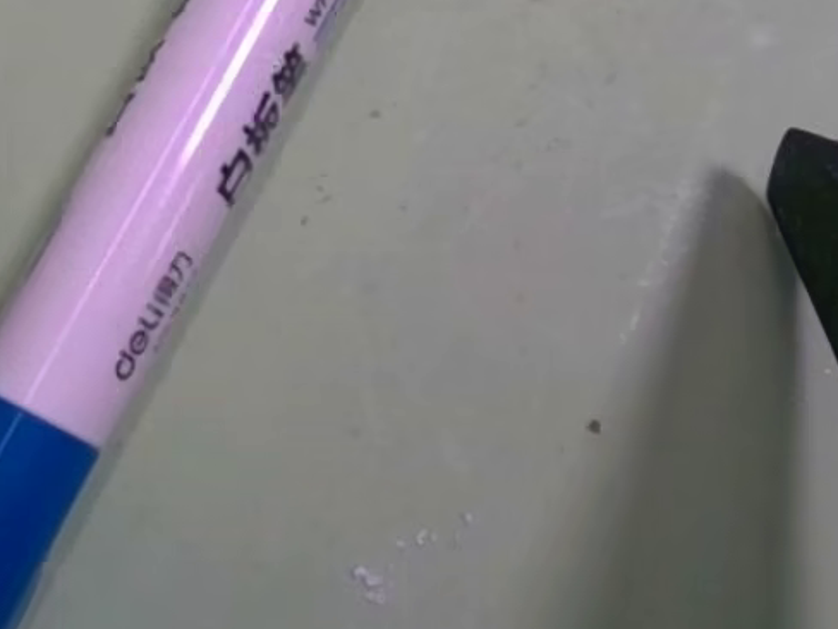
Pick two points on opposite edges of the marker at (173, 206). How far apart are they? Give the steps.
True size ≈ 1.4 cm
Opposite edges: (89, 161), (221, 232)
Size in the image = √((221 − 89)² + (232 − 161)²) = 150 px
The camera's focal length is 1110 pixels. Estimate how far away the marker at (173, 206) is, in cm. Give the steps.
Distance from the camera = focal length × true size / size in the image = 1110 × 1.4 / 150 = 10.4 cm
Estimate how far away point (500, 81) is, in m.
0.118
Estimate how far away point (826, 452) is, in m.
0.112
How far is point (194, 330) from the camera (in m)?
0.110
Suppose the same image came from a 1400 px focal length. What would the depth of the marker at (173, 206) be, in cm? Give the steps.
Distance from the camera = focal length × true size / size in the image = 1400 × 1.4 / 150 = 13.1 cm
